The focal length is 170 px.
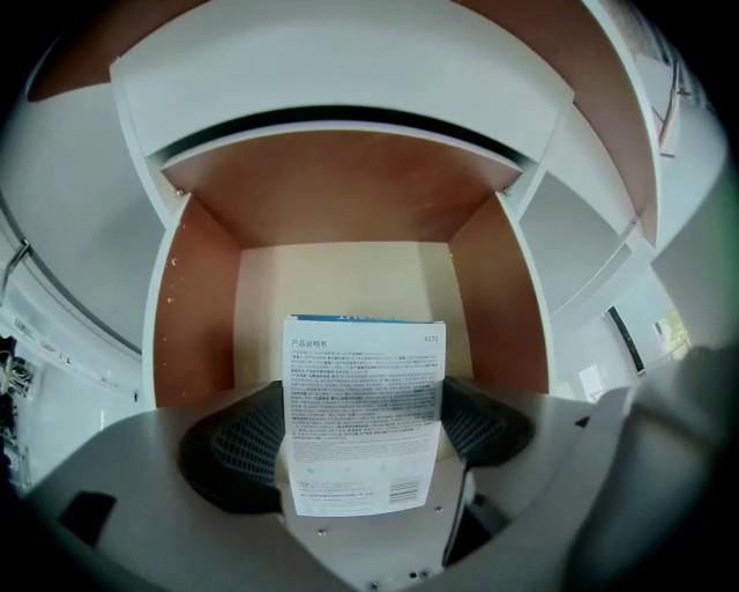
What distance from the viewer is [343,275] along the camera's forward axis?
188mm

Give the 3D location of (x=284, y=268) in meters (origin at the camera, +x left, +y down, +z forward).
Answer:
(0.093, -0.030, 0.182)

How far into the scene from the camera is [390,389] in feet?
0.253

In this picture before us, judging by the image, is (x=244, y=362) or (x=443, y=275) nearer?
(x=244, y=362)

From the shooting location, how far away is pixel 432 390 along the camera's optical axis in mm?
81

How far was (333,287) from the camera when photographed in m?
0.184

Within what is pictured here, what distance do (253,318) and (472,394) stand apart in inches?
7.87

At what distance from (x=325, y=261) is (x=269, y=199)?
0.085 m

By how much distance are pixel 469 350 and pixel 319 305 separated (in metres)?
0.179

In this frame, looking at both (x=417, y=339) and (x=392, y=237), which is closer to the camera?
(x=417, y=339)

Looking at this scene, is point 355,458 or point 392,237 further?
point 392,237

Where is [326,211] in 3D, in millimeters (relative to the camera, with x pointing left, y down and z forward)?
(38, -77, 146)

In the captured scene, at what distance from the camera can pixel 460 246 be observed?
0.190 metres

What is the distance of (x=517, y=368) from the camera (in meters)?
0.121

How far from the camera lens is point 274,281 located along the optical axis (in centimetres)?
17.8

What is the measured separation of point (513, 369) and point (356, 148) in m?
0.217

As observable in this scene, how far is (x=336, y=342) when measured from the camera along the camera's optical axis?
0.245 ft

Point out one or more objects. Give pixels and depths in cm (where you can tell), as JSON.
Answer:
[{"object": "drawer", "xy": [194, 311]}, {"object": "small white box", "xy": [364, 394], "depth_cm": 7.5}]
